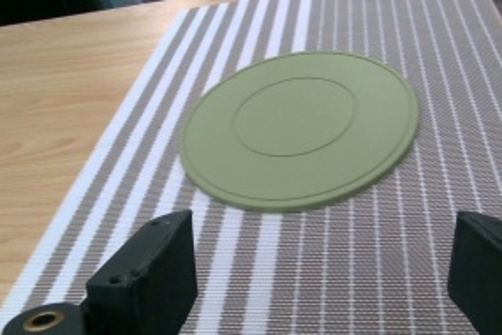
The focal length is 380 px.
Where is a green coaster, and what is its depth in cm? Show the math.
Location: (298, 131)
Opposite edges: (184, 132), (414, 132)
Size in the image = 414 − 184 = 230 px
True size ≈ 15.3 cm
Distance from the camera = focal length × true size ÷ size in the image = 380 × 15.3 ÷ 230 = 25.3 cm
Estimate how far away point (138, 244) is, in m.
0.081
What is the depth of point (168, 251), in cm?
8.1
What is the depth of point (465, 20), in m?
0.304
